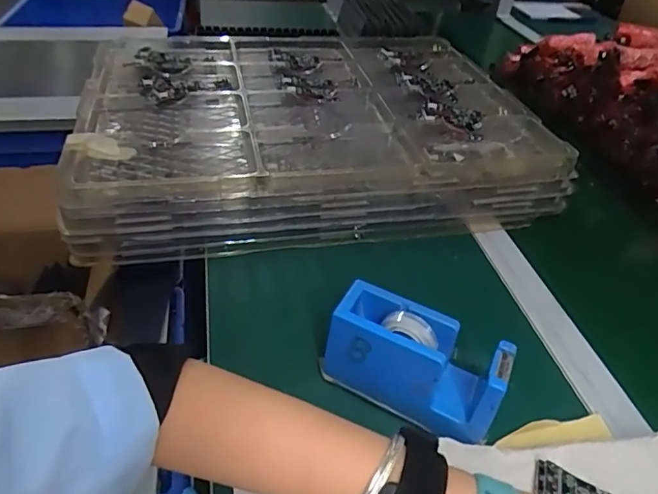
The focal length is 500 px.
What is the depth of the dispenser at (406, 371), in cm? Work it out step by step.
Edge pixels: (330, 324), (503, 397)
Physical span ≈ 14.3 cm
Apparent span = √((503 − 330)² + (397 − 324)²) = 188 px
Distance = focal length × physical span / apparent span = 500 × 14.3 / 188 = 38.0 cm
